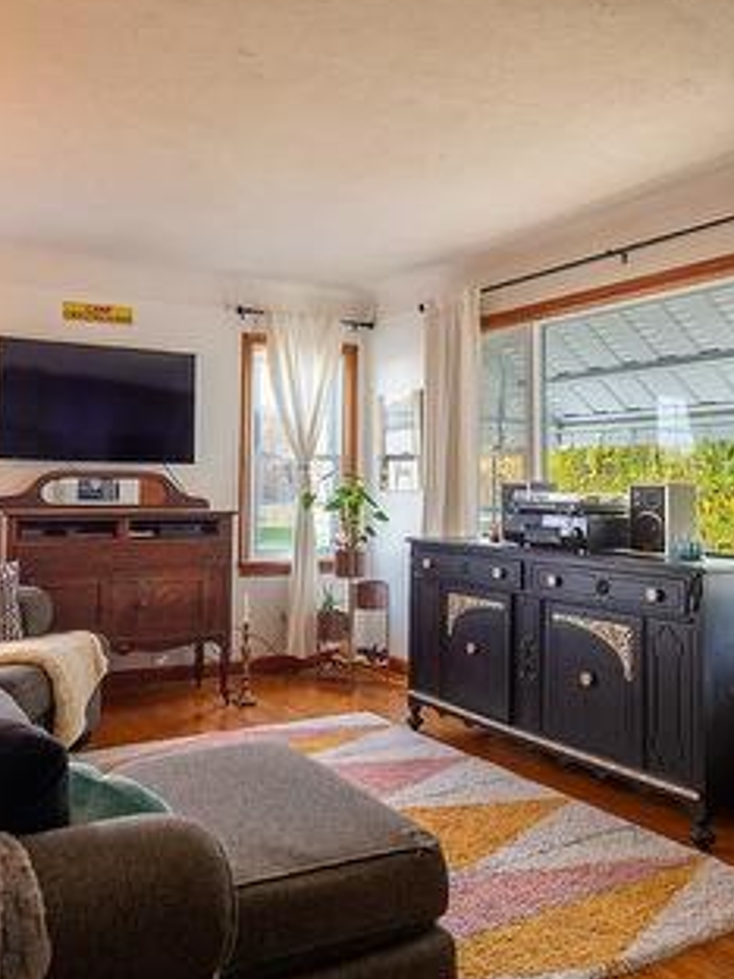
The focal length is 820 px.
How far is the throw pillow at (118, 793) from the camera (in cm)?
161.7
